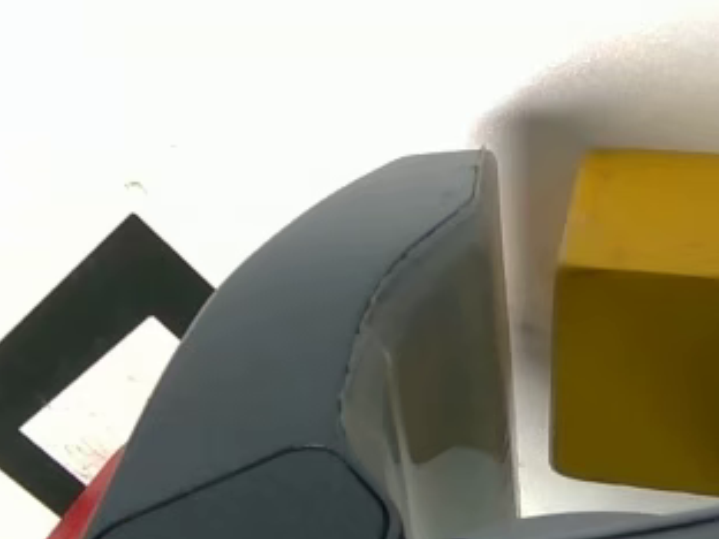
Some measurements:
The spot at column 644, row 275 is at a depth of 11.5 cm.
The distance from the camera to the spot at column 669, row 411 is 12.0 cm.
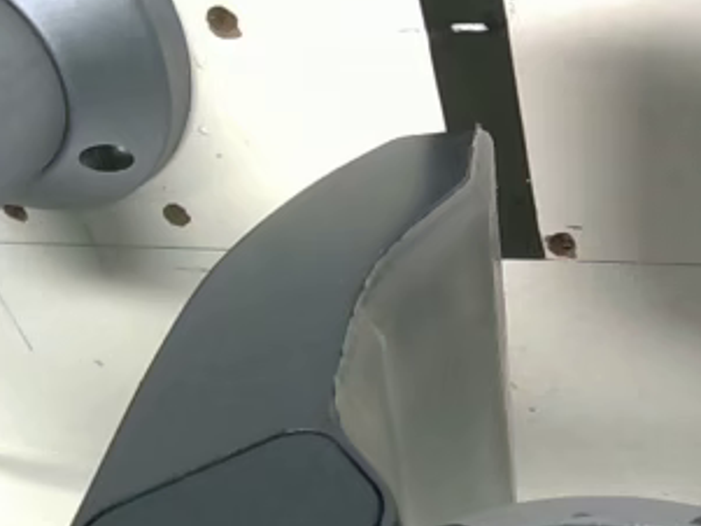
The spot at column 317, row 466 is at a depth of 7.3 cm.
The distance from the camera to the spot at column 688, row 264 is 22.8 cm.
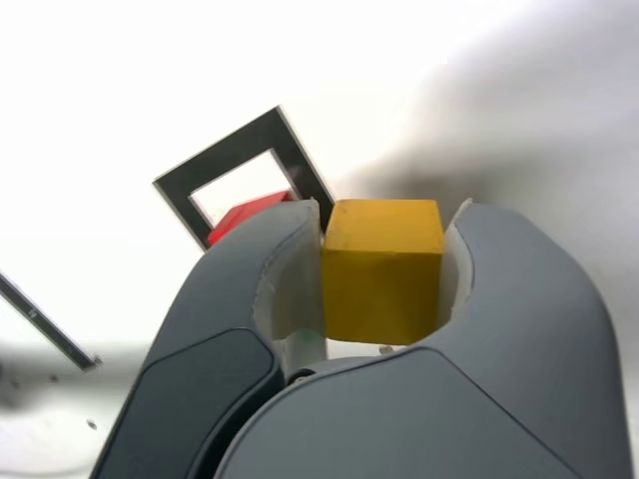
The spot at column 50, row 429 is at a depth of 40.9 cm.
The distance from the camera to the spot at column 309, row 52 is 19.4 cm.
